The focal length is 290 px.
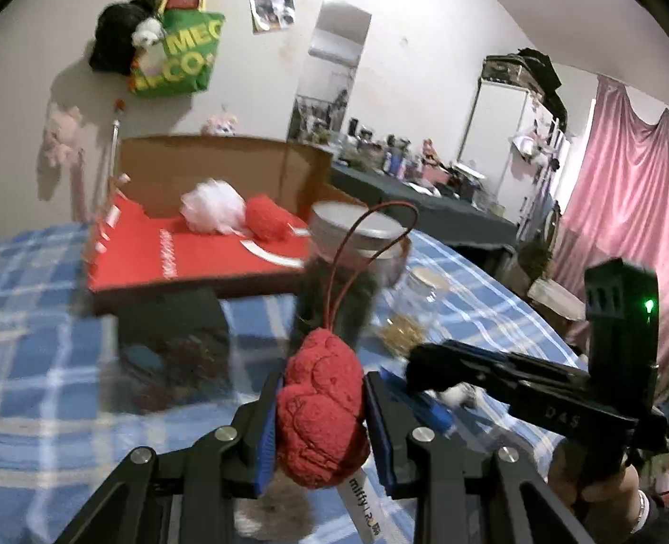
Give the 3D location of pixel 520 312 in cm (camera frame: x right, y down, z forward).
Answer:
(31.5, 5.9, 41.5)

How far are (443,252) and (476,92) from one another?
6.475 feet

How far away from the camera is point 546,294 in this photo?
1702mm

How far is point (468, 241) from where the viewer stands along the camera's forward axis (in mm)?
1326

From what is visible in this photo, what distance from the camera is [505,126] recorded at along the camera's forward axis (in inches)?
61.46

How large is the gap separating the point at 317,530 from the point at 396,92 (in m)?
1.855

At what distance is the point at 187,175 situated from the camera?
0.401 metres

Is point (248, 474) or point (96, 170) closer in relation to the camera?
point (248, 474)

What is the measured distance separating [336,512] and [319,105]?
14.708ft

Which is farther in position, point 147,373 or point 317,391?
point 147,373

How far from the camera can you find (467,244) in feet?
4.380

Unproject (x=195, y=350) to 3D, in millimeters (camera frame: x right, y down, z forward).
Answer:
(-78, 42, 144)

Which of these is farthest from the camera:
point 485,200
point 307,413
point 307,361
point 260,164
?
point 485,200

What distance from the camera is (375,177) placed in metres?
1.240

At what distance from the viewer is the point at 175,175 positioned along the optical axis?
1.280 feet

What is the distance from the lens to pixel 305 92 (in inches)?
141.15

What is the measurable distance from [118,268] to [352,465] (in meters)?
0.282

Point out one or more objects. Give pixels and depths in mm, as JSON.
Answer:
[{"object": "dark tin", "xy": [171, 343], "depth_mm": 133}, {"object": "red plush toy", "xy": [321, 416], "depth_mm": 88}]
